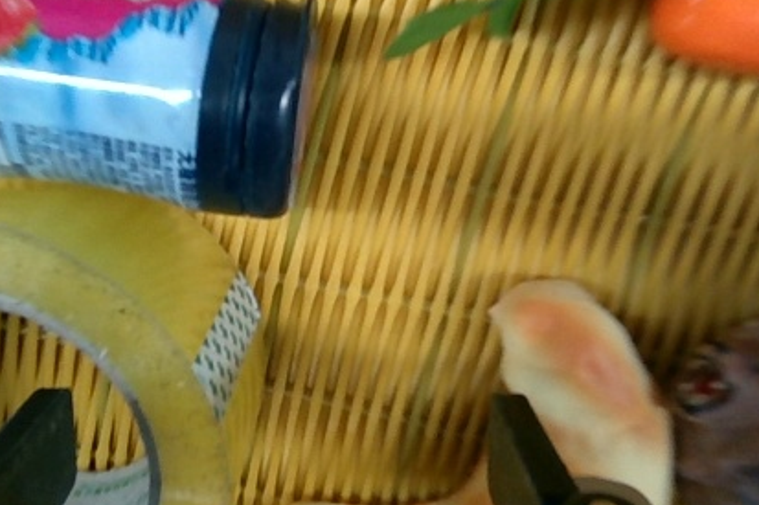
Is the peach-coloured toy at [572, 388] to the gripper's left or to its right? Right.
